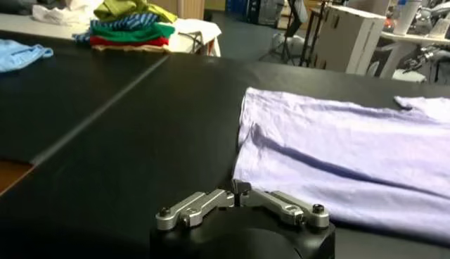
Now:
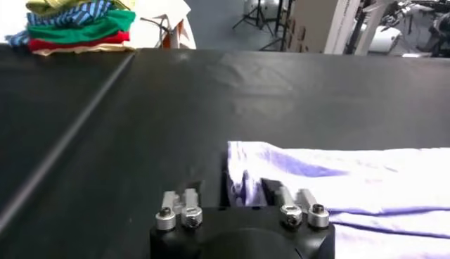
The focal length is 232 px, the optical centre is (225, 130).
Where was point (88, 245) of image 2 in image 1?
[121, 164]
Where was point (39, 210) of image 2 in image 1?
[88, 140]
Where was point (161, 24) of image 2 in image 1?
[195, 38]
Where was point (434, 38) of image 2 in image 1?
out of view
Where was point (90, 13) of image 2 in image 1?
[140, 21]
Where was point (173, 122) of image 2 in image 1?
[196, 102]
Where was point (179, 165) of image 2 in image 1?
[197, 128]
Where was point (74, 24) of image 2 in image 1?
[127, 28]
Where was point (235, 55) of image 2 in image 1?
[256, 65]
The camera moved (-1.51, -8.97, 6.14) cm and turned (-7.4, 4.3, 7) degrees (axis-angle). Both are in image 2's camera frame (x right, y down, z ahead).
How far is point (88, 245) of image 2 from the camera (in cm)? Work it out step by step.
Same point in image 1: (121, 164)
Lens distortion: small
Corrected for the turn = (121, 164) rotated by (7.4, -4.3, -7) degrees = (104, 148)
Disparity in y = 148 - 245 = -97 px
Pixels from centre = 148 - 130 = 18 px
Depth = (focal length * move down - pixels from centre * move ahead) / disparity = (232 * (-8.97) - 18 * 6.14) / (-97) = (-2081.04 - 110.52) / (-97) = -2191.56 / (-97) = 22.6 cm
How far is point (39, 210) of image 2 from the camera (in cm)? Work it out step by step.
Same point in image 1: (88, 140)
Lens distortion: small
Corrected for the turn = (88, 140) rotated by (7.4, -4.3, -7) degrees = (64, 128)
Disparity in y = 128 - 210 = -82 px
Pixels from centre = 128 - 130 = -2 px
Depth = (focal length * move down - pixels from centre * move ahead) / disparity = (232 * (-8.97) - (-2) * 6.14) / (-82) = (-2081.04 - (-12.28)) / (-82) = -2068.76 / (-82) = 25.2 cm
